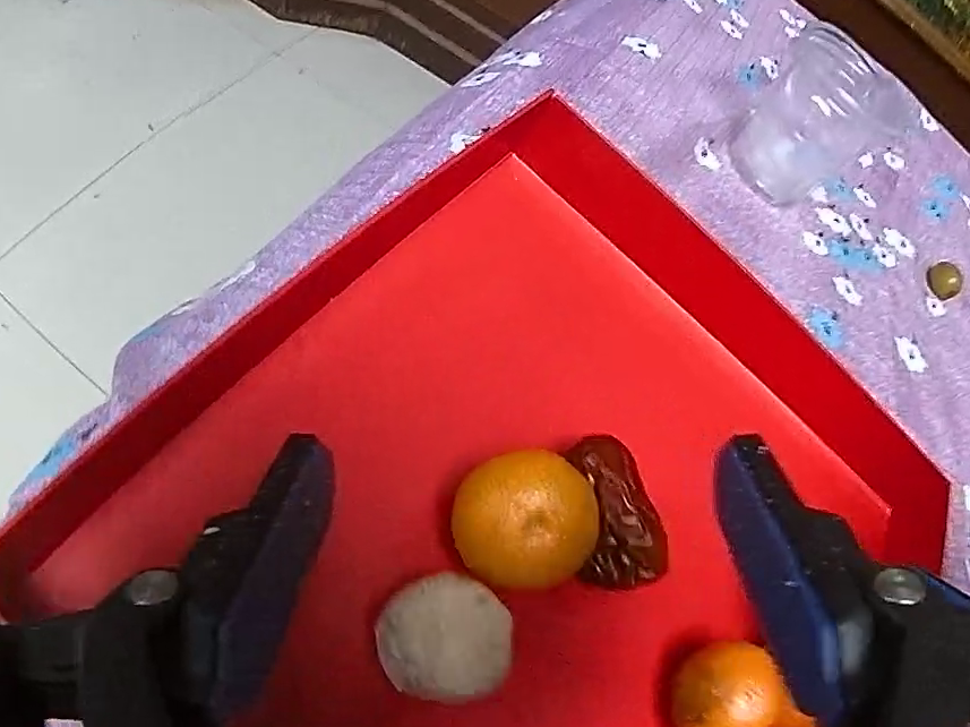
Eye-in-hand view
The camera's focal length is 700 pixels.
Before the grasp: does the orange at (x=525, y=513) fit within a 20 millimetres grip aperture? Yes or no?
no

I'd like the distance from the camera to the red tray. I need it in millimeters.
232

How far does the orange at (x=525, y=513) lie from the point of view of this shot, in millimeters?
155

